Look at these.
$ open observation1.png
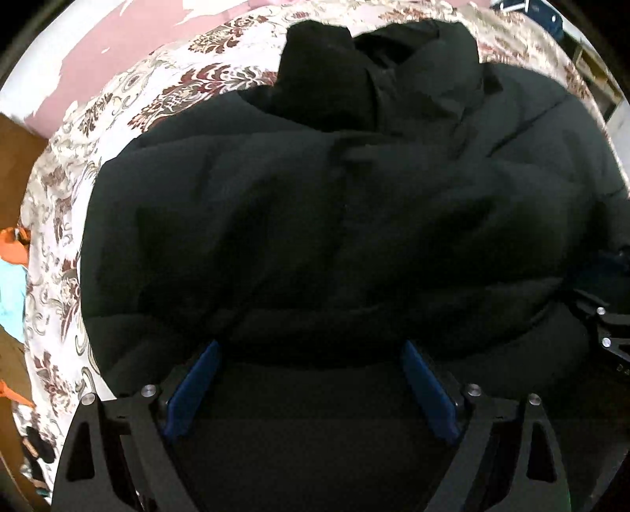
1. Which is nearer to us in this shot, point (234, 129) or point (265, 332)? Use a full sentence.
Between point (265, 332) and point (234, 129), the nearer to the camera turns out to be point (265, 332).
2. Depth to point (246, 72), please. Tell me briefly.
The camera depth at point (246, 72) is 20.1 cm.
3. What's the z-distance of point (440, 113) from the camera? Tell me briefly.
The z-distance from the camera to point (440, 113) is 14.7 cm.
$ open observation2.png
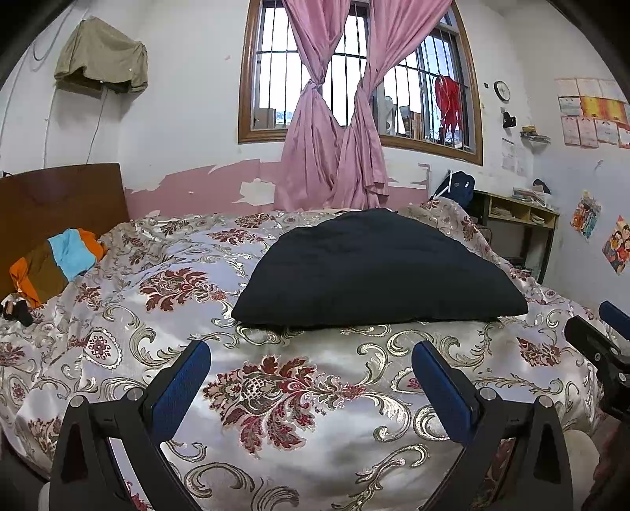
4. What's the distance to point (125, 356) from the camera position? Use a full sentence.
Judging by eye, point (125, 356) is 26.0 cm from the camera.
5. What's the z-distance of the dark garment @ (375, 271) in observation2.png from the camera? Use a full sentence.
The dark garment @ (375, 271) in observation2.png has a depth from the camera of 34.8 cm.
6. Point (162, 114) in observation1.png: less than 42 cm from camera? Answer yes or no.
Yes
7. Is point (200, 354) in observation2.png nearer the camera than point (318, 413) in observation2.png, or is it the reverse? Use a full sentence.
The nearer to the camera, of point (200, 354) in observation2.png and point (318, 413) in observation2.png, is point (200, 354) in observation2.png.
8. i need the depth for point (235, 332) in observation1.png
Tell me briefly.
Point (235, 332) in observation1.png is at a depth of 10.1 cm.
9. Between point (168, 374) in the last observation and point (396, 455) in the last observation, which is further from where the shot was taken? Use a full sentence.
Out of point (396, 455) in the last observation and point (168, 374) in the last observation, the one further from the camera is point (396, 455) in the last observation.
